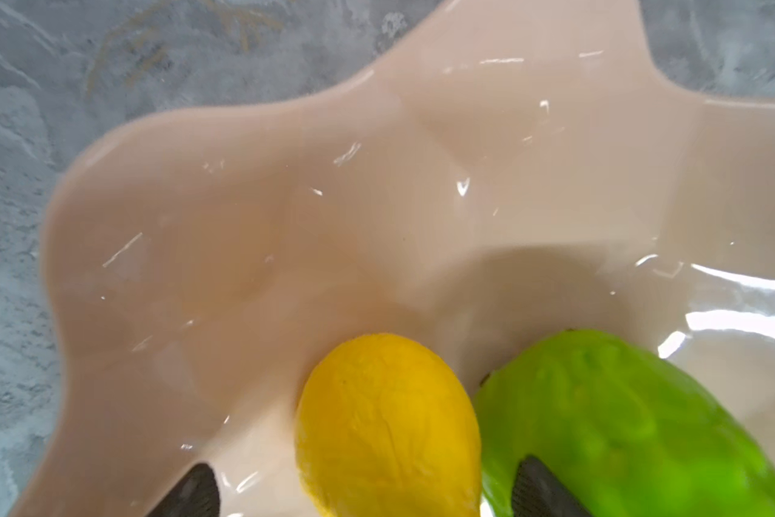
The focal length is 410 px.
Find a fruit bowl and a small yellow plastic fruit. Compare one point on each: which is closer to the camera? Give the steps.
Fruit bowl: pixel (507, 191), depth ≈ 12.3 cm
Small yellow plastic fruit: pixel (386, 422), depth ≈ 9.8 cm
Comparison: 9.8 < 12.3
Closer to the camera: small yellow plastic fruit
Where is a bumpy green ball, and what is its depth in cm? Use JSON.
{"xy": [592, 407], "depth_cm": 9.9}
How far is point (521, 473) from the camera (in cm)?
8.8
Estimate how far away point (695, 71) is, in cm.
16.6
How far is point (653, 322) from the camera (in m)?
0.141
